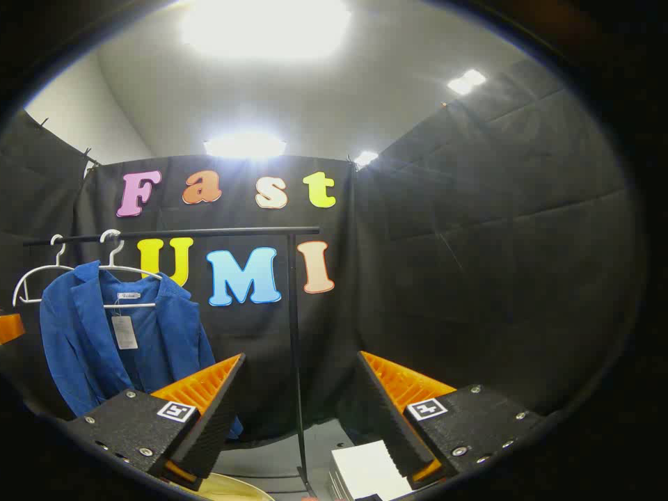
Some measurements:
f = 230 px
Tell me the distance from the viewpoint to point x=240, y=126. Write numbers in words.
two hundred twenty-eight centimetres
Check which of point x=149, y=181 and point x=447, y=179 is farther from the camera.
point x=149, y=181
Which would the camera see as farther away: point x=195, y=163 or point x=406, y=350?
point x=195, y=163
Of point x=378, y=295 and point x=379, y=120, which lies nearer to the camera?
point x=378, y=295
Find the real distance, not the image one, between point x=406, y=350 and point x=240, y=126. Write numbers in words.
three hundred eight centimetres
